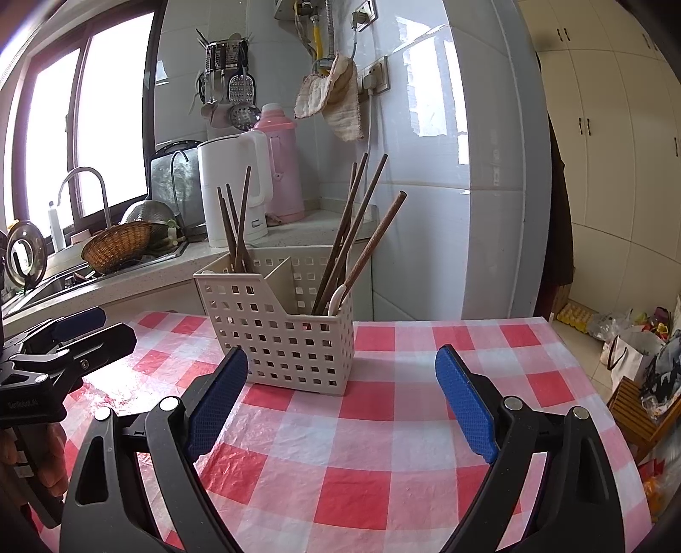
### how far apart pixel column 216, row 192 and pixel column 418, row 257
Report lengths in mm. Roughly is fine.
460

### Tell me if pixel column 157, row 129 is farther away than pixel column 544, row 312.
Yes

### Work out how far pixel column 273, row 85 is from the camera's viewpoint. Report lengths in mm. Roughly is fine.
721

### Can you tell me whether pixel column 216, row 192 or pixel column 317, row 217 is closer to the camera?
pixel column 216, row 192

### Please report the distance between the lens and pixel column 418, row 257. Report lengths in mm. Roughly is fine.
531

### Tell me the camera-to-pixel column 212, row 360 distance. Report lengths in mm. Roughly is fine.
333

